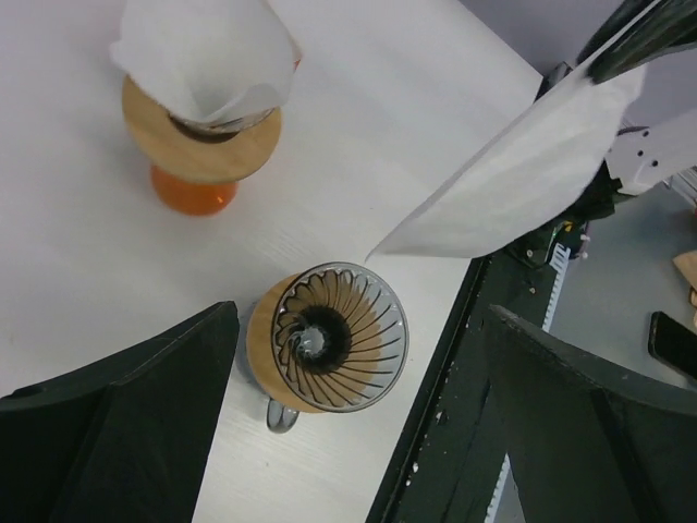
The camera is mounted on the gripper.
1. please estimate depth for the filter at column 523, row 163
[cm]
15.0 cm
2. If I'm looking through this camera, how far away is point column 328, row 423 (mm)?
457 mm
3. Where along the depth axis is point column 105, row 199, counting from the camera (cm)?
41.7 cm
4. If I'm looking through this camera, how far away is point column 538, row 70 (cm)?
78.7 cm
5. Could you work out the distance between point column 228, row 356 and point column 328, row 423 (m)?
0.346 m
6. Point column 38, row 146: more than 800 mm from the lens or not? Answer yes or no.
No
